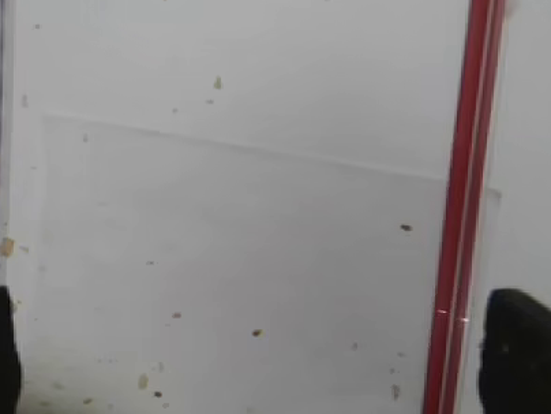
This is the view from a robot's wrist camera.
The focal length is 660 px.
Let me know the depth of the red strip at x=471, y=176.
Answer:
Maybe 0.221 m.
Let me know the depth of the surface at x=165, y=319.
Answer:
Maybe 0.240 m.
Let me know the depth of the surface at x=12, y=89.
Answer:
Maybe 0.228 m.
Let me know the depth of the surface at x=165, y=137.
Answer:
Maybe 0.227 m.
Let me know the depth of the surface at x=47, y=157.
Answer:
Maybe 0.232 m.
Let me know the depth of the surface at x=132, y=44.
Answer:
Maybe 0.221 m.
